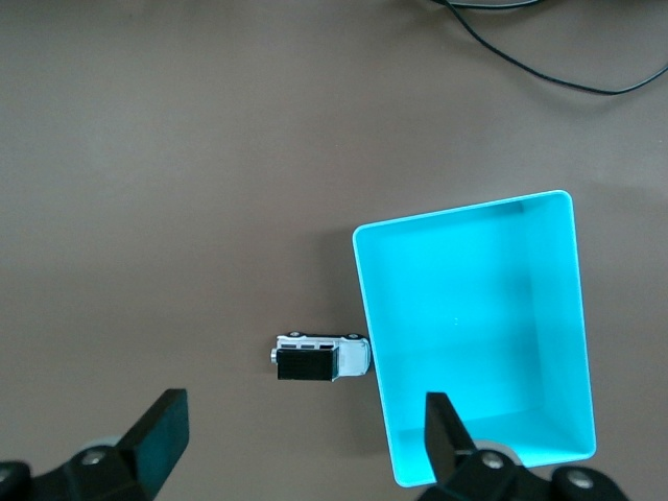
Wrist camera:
depth check: the spot at pixel (x=224, y=55) beyond the spot at pixel (x=436, y=466)? True or false?
true
Could you tell me how far apart the spot at pixel (x=102, y=42) and the spot at pixel (x=153, y=176) really are?
18.0 cm
Depth of the spot at pixel (x=109, y=63) from the viewer?
51.8 cm
How far away from the viewer does the spot at pixel (x=102, y=42) sit?
51.5 cm
Please report the distance between the lens and the spot at pixel (x=207, y=76).
52.0 cm
What depth does the camera see the spot at pixel (x=408, y=199) at?
54.0 cm
